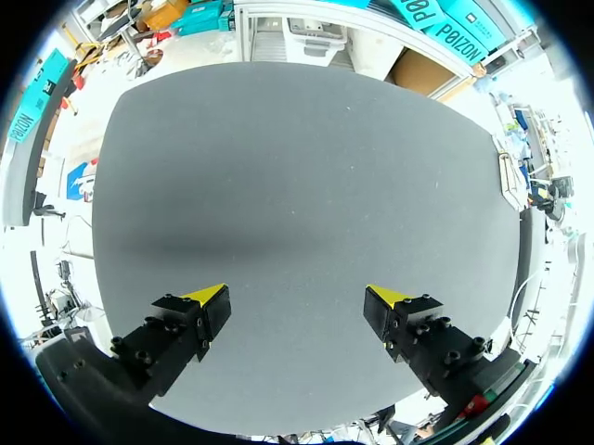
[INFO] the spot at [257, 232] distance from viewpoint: 0.227 meters.
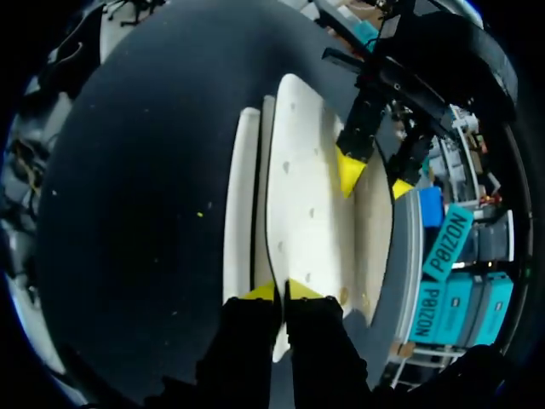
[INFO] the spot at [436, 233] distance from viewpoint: 0.624 meters.
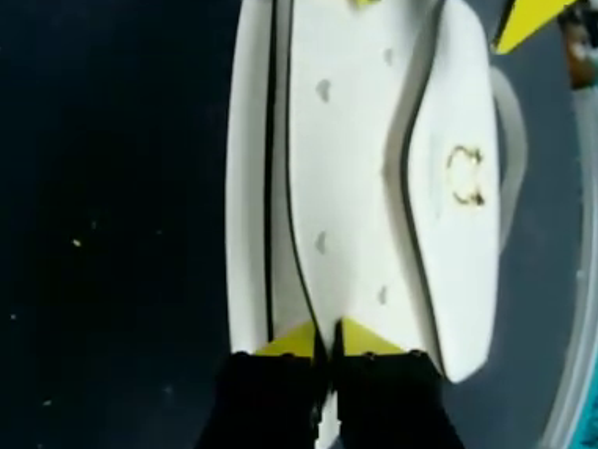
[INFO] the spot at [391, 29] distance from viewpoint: 0.117 meters.
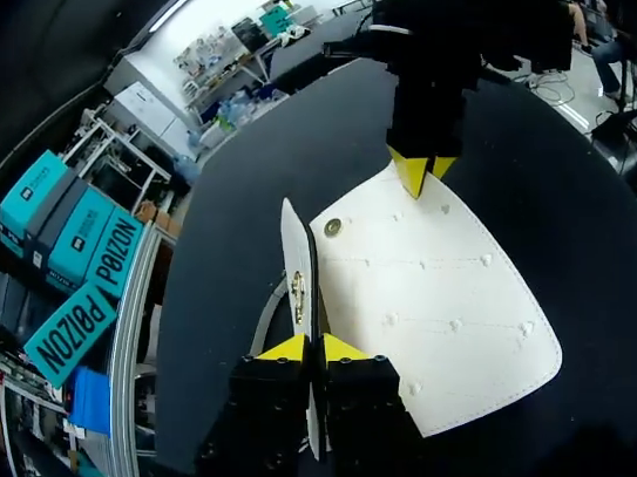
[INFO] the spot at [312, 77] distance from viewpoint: 0.872 meters.
